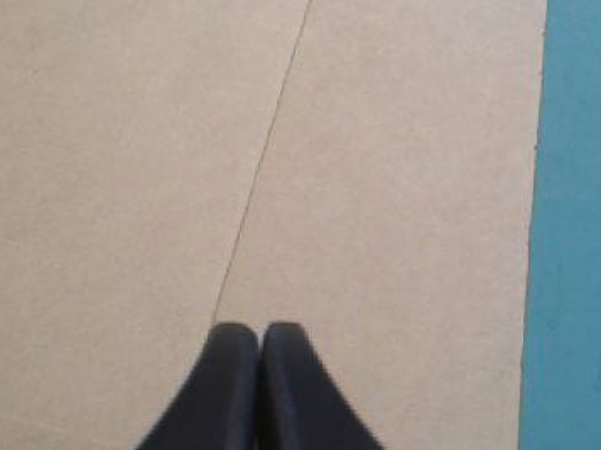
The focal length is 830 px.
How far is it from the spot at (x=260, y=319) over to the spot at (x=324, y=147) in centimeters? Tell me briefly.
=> roughly 7.5 cm
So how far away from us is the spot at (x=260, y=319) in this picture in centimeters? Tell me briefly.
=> Depth: 27.5 cm.
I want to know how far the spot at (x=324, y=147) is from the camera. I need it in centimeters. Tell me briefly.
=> About 31.4 cm.
